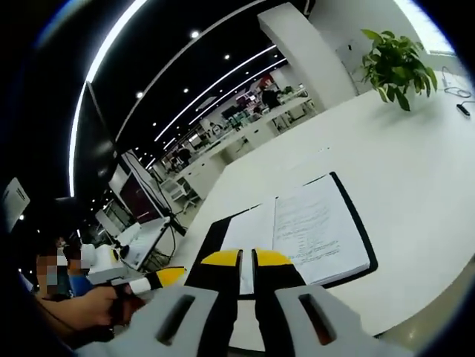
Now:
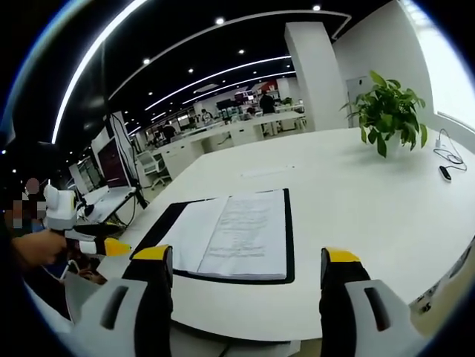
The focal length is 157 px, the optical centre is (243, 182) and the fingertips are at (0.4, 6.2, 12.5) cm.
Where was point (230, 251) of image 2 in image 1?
[300, 258]
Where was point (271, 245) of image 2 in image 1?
[343, 236]
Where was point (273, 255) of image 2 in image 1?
[349, 247]
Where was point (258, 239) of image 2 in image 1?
[327, 235]
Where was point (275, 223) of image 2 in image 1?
[338, 211]
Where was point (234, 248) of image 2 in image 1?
[303, 252]
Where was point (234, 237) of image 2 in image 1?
[298, 241]
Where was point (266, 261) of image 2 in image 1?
[344, 255]
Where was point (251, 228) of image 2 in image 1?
[314, 225]
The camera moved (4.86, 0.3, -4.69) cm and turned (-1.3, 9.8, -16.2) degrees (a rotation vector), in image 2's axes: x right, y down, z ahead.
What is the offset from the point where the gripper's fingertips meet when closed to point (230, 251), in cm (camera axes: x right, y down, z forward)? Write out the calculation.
In image 1: (300, 258)
Lens distortion: too large to triangulate
Estimated depth ≈ 32.1 cm
Right of the camera ≈ -2.9 cm
Down from the camera ≈ 15.2 cm
From the fingertips = (right, down, depth) - fingertips = (-2.9, 15.2, 32.1) - (0.4, 6.2, 12.5) = (-3.3, 9.0, 19.6) cm
Would closing now pinch that exact spot? no
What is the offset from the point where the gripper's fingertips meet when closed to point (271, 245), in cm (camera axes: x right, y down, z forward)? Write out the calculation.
In image 1: (343, 236)
Lens distortion: too large to triangulate
Estimated depth ≈ 30.7 cm
Right of the camera ≈ 5.8 cm
Down from the camera ≈ 13.2 cm
From the fingertips = (right, down, depth) - fingertips = (5.8, 13.2, 30.7) - (0.4, 6.2, 12.5) = (5.4, 7.0, 18.2) cm
Would closing now pinch that exact spot? no
